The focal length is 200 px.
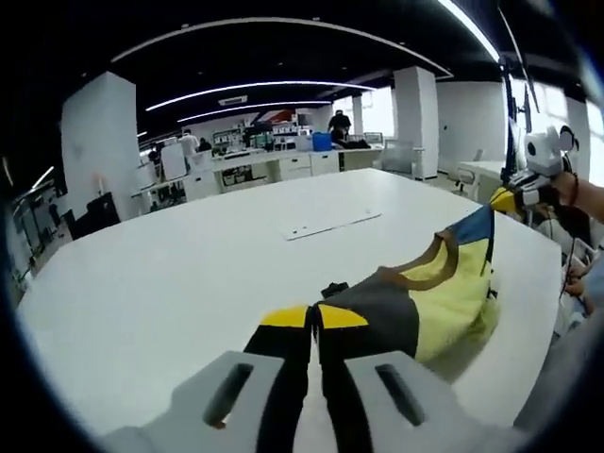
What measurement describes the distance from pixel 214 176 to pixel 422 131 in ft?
12.830

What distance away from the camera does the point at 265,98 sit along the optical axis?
17.343ft

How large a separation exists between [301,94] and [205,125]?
328.7 centimetres

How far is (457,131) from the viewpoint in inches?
133.33

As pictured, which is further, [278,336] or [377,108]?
[377,108]

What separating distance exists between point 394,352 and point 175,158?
229.2 cm

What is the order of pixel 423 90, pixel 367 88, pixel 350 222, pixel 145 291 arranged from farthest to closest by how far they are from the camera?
pixel 367 88 > pixel 423 90 > pixel 350 222 > pixel 145 291

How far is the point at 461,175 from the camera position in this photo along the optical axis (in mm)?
2314

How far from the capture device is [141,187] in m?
1.576

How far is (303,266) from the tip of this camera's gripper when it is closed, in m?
0.261

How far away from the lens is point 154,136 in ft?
13.801

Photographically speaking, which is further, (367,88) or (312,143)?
(367,88)

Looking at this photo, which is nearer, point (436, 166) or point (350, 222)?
point (350, 222)

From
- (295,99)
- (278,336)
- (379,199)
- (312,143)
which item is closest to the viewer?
(278,336)

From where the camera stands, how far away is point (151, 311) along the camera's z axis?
0.258m

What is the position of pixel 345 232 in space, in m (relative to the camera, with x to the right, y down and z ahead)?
(0.087, 0.023, 0.492)

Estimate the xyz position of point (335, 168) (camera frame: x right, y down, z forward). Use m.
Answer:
(0.314, -0.704, 2.491)

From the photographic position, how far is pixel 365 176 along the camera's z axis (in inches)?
39.90

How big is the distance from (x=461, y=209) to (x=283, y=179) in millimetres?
1967

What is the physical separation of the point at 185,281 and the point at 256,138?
5.478 metres

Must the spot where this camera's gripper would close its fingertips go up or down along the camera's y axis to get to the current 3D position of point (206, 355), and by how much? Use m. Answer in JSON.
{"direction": "down", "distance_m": 0.131}

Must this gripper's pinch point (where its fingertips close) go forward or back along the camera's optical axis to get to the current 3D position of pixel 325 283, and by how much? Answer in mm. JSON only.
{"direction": "forward", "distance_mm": 209}

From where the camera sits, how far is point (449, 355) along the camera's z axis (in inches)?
6.43

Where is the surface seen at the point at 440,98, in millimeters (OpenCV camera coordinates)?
(3202, -3089, 3442)

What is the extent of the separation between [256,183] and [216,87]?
8.368ft

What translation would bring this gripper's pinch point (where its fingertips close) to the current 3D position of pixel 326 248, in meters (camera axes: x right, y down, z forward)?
(0.035, 0.005, 0.309)

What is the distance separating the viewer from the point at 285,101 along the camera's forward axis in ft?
18.301
